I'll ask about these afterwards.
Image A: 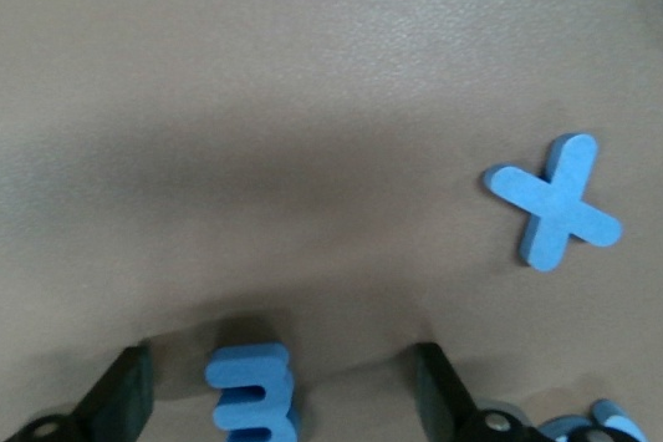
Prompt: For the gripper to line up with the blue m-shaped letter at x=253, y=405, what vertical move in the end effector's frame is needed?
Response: Down 0.3 cm.

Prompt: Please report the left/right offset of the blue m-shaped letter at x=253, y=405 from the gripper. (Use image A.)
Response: Left 0.7 cm.

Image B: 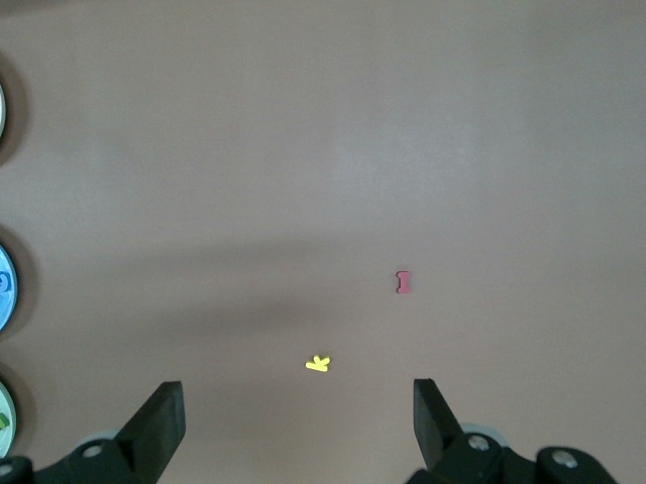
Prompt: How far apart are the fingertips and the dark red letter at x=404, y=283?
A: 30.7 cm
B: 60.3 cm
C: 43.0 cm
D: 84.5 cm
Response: C

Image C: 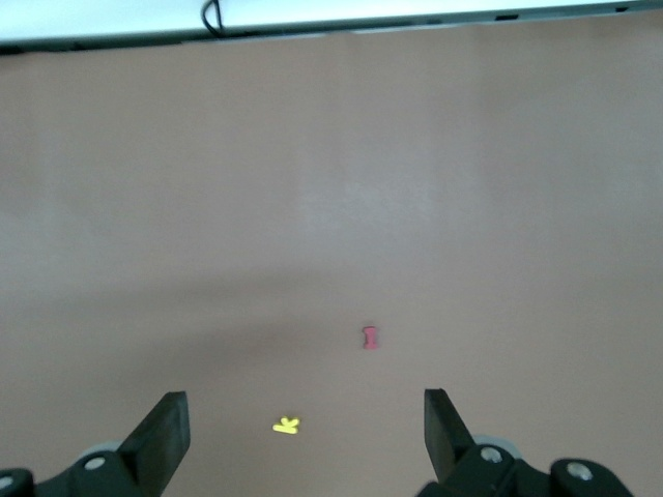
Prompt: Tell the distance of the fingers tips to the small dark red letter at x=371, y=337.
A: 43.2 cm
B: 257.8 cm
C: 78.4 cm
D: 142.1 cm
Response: A

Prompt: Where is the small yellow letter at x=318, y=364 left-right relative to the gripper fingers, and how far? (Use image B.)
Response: Right 0.5 cm.

